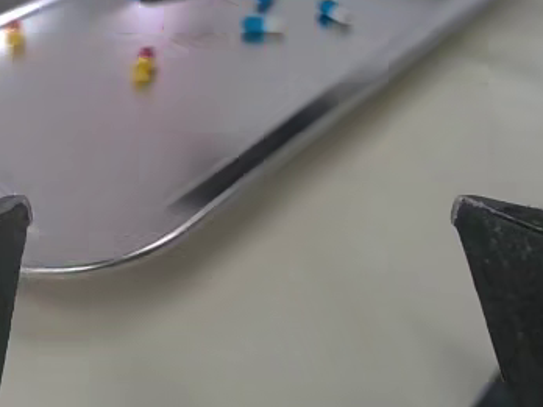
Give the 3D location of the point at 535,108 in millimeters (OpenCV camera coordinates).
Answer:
(101, -37, 249)

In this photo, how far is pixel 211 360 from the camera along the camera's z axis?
166 millimetres

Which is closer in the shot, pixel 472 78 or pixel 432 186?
pixel 432 186

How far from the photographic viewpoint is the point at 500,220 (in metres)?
0.10

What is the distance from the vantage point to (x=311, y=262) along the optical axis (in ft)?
0.63

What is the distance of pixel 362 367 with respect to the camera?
0.17 m

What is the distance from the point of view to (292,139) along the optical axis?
0.19 metres

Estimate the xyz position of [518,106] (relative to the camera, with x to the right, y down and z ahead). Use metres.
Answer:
(0.095, -0.038, 0.250)

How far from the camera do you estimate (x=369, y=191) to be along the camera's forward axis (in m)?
0.21

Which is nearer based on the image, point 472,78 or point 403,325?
point 403,325

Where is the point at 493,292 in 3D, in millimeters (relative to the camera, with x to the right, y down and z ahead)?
(33, 13, 98)

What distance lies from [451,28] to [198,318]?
0.16 metres

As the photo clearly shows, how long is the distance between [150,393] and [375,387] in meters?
0.06

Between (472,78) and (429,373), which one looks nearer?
(429,373)

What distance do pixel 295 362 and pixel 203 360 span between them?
0.02 metres

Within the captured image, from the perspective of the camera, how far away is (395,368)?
16.7 cm

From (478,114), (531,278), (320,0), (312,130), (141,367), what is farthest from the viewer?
(320,0)

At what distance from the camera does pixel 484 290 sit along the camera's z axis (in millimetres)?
100

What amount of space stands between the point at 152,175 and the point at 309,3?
0.472 feet

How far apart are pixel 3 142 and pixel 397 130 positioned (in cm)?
14.9

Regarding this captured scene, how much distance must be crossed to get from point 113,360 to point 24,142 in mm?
102

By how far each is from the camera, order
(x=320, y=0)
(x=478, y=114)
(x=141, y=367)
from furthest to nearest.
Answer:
1. (x=320, y=0)
2. (x=478, y=114)
3. (x=141, y=367)

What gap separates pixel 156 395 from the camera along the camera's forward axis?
157 mm
